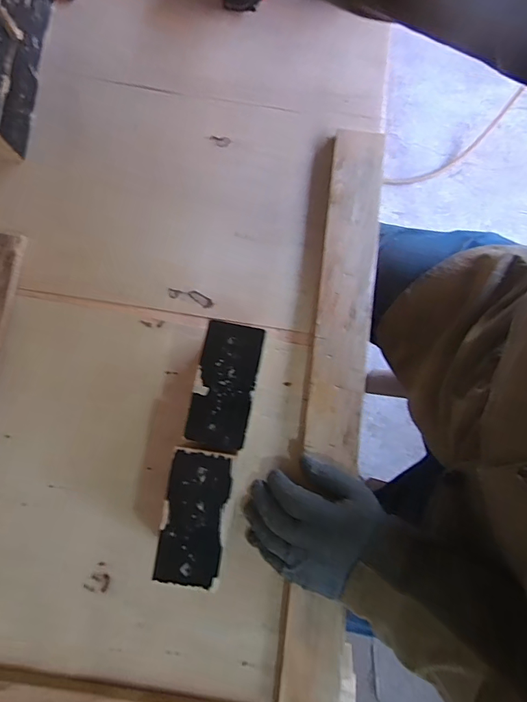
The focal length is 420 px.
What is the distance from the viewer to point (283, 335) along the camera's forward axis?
1.653ft

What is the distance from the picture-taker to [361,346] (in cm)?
49.0

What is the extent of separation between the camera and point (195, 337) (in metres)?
0.50

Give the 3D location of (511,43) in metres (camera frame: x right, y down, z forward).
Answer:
(0.194, -0.242, 0.332)

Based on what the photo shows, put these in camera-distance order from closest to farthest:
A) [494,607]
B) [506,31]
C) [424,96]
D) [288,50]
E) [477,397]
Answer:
[506,31]
[494,607]
[477,397]
[288,50]
[424,96]

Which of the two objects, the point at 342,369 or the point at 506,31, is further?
the point at 342,369

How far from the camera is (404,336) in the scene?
56.5cm

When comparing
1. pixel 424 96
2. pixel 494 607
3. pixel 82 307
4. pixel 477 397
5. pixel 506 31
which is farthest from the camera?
pixel 424 96

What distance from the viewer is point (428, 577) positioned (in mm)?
399

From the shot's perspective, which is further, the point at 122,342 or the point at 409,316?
the point at 409,316

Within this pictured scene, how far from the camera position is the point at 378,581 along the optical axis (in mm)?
395

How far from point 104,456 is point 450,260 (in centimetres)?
49.3

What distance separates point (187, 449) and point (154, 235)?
0.878 ft

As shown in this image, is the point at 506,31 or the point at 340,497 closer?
the point at 506,31

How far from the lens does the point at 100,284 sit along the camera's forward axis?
50.3 centimetres

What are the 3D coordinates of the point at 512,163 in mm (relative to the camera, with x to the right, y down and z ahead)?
(718, -543, 1234)

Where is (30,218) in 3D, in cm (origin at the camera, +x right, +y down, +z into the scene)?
(-28.3, -16.2, 49.9)

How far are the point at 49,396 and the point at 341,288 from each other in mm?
360

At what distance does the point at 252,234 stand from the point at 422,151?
92.5 centimetres

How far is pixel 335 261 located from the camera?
1.649 feet

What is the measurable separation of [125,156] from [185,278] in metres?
0.18

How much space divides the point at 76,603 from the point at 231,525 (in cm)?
18.6

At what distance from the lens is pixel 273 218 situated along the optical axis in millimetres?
530
